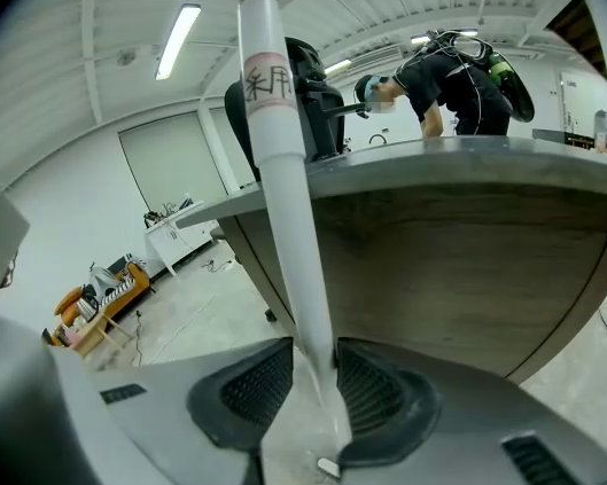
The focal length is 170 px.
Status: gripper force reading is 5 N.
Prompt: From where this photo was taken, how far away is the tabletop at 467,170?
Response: Approximately 4.1cm.

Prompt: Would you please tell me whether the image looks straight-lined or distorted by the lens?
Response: Distorted, with a strong wide-angle curve

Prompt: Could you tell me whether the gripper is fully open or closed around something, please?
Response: It appears to be closed around a pale rod.

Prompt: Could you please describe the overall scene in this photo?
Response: A gripper is in the foreground with a pale cylindrical rod that has a label with handwritten characters. Behind it are a table with a curved-looking edge, a dark chair, and a person in dark clothes leaning over while wearing a backpack-like rig with cables. The room has white walls, ceiling lights, and a cluster of orange and other items on the left.

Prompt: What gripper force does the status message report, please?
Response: 5 N

